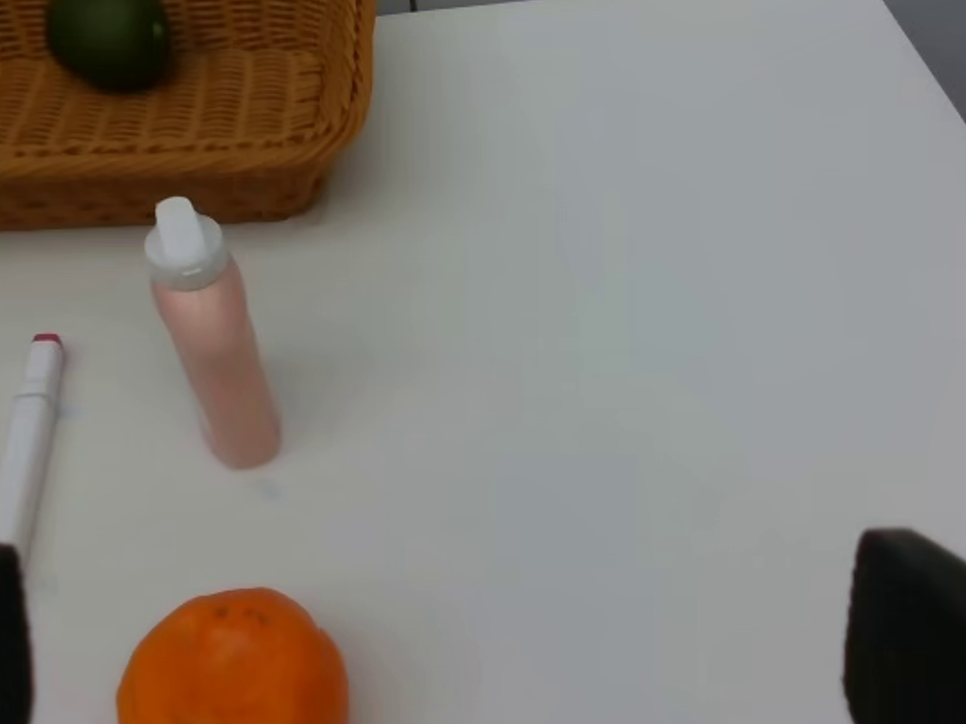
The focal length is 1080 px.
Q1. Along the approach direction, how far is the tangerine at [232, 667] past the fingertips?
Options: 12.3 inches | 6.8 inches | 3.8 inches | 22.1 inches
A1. 6.8 inches

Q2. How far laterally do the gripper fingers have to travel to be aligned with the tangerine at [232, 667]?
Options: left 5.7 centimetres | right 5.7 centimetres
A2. left 5.7 centimetres

